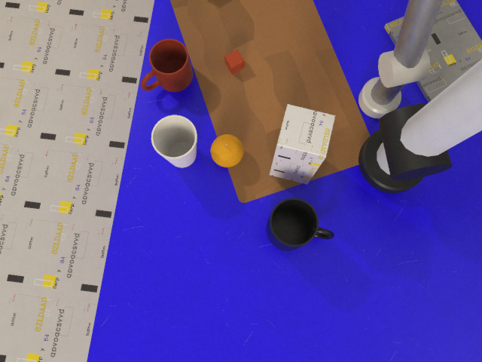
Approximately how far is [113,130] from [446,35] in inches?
43.72

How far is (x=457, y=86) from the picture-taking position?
55.1 centimetres

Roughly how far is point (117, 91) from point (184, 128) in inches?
35.56

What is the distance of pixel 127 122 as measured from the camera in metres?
1.584

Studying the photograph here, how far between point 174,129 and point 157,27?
25.8cm

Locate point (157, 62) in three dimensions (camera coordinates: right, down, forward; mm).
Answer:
(-167, -236, 883)

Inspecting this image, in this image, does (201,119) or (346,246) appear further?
(201,119)

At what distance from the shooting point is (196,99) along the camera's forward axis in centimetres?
89.2

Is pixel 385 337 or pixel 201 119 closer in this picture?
pixel 385 337

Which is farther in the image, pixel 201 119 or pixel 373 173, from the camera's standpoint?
pixel 201 119

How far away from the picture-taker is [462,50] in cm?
90.3

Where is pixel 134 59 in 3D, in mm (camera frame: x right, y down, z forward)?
(-396, -452, 1638)

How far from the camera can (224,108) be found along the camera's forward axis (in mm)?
887

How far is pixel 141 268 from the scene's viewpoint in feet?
2.690

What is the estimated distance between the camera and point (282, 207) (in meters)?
0.807

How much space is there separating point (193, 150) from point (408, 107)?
0.364 m

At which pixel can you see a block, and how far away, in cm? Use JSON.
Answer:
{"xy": [234, 61], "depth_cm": 87.7}

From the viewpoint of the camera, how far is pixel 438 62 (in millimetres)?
897
